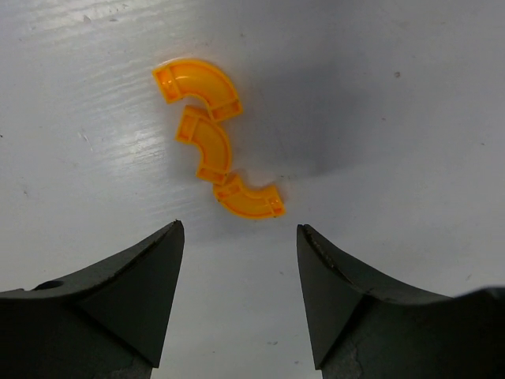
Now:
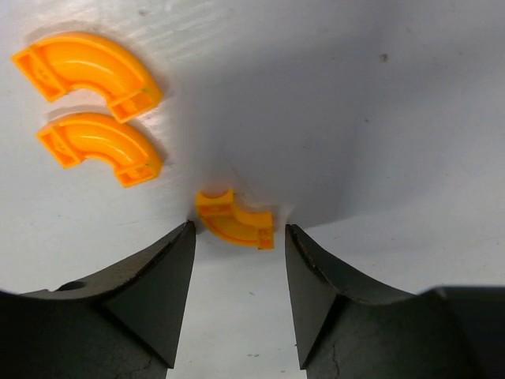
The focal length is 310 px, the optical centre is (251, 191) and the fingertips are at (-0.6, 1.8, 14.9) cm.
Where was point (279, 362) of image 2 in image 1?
[293, 351]
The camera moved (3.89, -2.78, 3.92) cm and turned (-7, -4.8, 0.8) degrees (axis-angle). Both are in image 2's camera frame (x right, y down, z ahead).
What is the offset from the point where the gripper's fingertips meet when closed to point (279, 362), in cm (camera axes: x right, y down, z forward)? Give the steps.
Match in image 1: (293, 351)
Lens distortion: small
With the camera's turn undone = (293, 351) rotated by (7, 4.8, -0.8) degrees = (319, 307)
Shift in y = 307 - 362 = -55 px
Pixels from centre = 307 - 191 = 116 px
Depth = (focal length × move down - pixels from centre × move ahead) / shift = (310 × (-2.78) - 116 × 3.92) / (-55) = (-861.8 - 454.72) / (-55) = -1316.52 / (-55) = 23.9 cm
Right of the camera = (x - centre x) × depth / focal length = (279 - 251) × 23.9 / 310 = 2.2 cm
Down from the camera = (y - centre y) × depth / focal length = (362 - 191) × 23.9 / 310 = 13.2 cm
From the fingertips = (right, down, depth) - fingertips = (2.2, 13.2, 23.9) - (-0.6, 1.8, 14.9) = (2.8, 11.4, 9.0) cm
Between the fingers? no
